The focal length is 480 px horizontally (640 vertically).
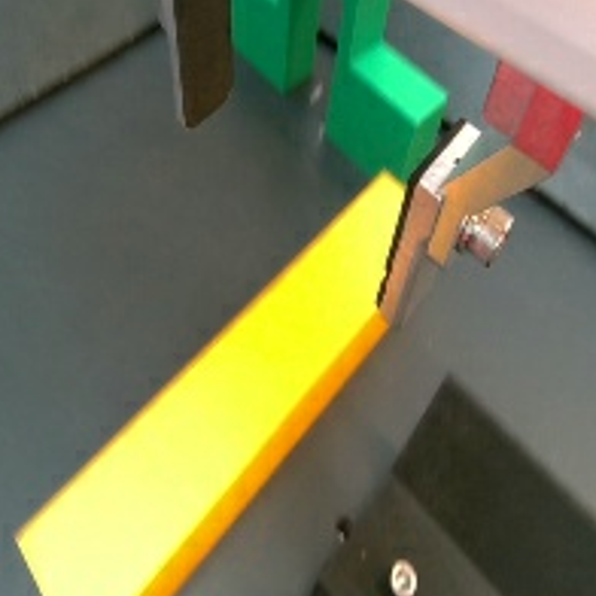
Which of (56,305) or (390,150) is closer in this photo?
(56,305)

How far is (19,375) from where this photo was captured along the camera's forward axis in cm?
21.3

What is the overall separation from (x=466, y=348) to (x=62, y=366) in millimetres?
200

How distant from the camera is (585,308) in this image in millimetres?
270

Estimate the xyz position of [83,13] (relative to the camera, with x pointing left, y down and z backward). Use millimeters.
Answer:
(144, -144, -305)

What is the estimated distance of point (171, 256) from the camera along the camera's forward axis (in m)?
0.254

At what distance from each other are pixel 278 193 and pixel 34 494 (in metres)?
0.173

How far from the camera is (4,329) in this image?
222 mm

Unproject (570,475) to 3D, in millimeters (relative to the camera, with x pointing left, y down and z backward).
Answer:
(-122, 60, -225)

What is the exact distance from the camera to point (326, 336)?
199mm

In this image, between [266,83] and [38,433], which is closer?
[38,433]

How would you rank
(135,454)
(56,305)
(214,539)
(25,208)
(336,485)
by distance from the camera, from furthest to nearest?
(25,208)
(56,305)
(336,485)
(214,539)
(135,454)

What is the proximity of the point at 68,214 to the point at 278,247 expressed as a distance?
0.392 feet

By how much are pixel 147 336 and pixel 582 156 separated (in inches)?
10.21

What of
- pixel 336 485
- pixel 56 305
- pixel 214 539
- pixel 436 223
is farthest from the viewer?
pixel 56 305

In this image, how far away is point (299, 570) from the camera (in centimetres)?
19.2

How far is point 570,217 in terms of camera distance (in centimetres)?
29.5

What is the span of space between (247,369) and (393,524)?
76 mm

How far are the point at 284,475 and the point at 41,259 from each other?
0.154 metres

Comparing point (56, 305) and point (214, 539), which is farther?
point (56, 305)

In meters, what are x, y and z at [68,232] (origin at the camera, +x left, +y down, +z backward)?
(0.127, -0.027, -0.253)

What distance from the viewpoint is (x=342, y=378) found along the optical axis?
0.223 meters

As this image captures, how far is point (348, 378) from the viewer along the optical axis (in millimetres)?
232
